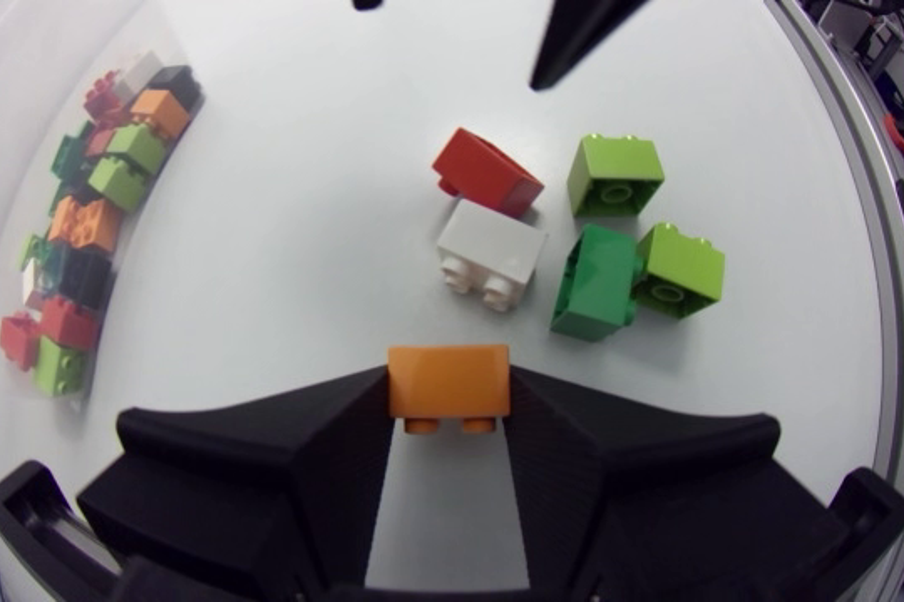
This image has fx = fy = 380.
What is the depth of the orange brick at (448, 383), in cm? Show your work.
Physical span: about 1.9 cm
Endpoints: (448, 345), (448, 418)
Span in pixels = 418 - 345 = 73 px
Distance = focal length * physical span / span in pixels = 380 * 1.9 / 73 = 9.9 cm
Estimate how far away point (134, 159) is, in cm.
16.3
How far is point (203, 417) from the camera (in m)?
0.04
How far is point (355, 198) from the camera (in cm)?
16.7
